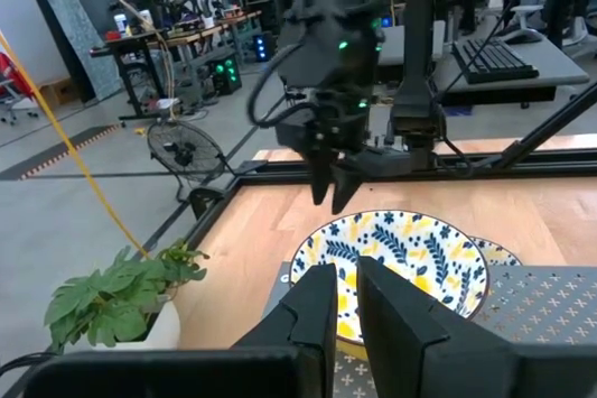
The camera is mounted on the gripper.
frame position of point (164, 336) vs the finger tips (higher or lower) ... lower
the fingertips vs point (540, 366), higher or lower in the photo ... higher
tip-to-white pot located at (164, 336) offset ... left 0.17m, down 0.22m, forward 0.23m
